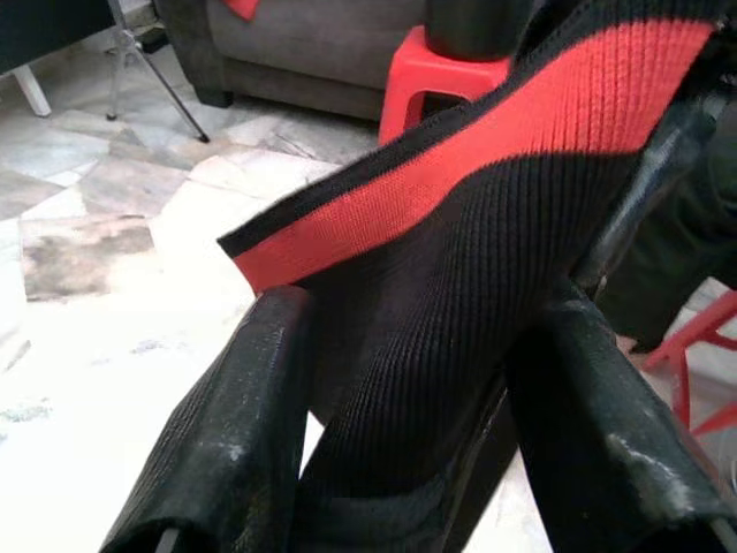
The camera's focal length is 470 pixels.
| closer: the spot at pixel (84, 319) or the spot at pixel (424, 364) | spot at pixel (424, 364) |
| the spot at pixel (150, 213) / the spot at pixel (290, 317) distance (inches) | 55 |
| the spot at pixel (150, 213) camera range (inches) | 52 |
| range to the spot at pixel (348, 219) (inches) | 4 |
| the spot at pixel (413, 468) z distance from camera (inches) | 3 |
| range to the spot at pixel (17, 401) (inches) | 36 |
